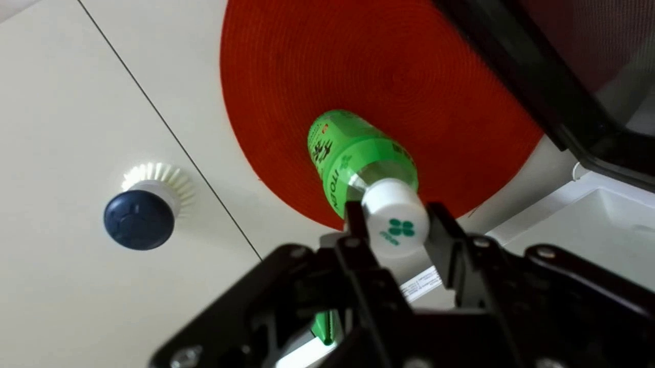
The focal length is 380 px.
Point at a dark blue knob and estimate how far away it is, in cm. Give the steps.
Location: (139, 219)
Edge pixels: (139, 190), (139, 249)
Apparent size = 249 − 190 = 59 px
Actual size ≈ 5.4 cm
Depth = focal length × actual size ÷ apparent size = 380 × 5.4 ÷ 59 = 34.8 cm
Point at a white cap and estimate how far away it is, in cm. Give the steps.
Location: (394, 210)
Edge pixels: (388, 178), (404, 256)
Apparent size = √((404 − 388)² + (256 − 178)²) = 80 px
Actual size ≈ 3.6 cm
Depth = focal length × actual size ÷ apparent size = 380 × 3.6 ÷ 80 = 17.1 cm
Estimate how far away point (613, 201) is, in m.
0.393
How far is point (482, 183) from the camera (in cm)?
44.4
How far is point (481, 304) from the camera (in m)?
0.103
